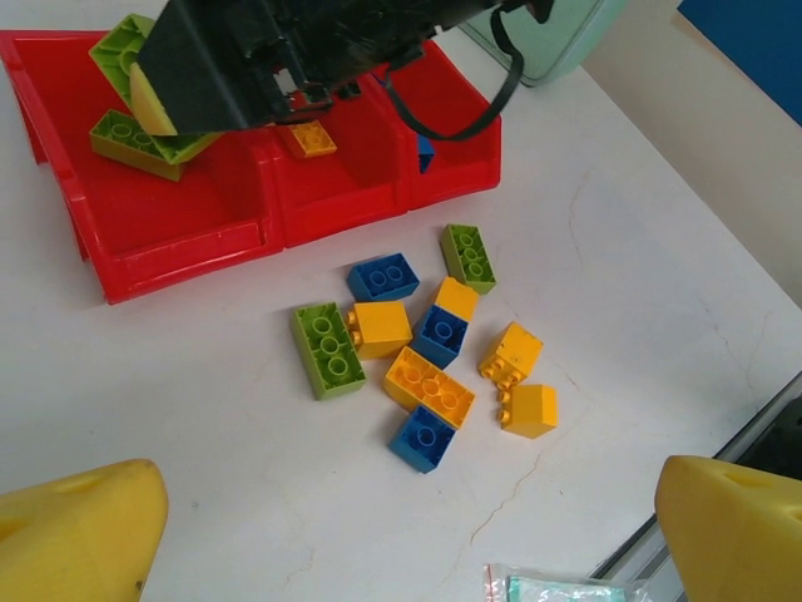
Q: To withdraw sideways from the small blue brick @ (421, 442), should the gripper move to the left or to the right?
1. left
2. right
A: 1.
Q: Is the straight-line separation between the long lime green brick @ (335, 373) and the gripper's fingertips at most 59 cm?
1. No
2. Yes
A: 2.
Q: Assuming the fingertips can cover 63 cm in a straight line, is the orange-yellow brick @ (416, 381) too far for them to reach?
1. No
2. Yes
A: 1.
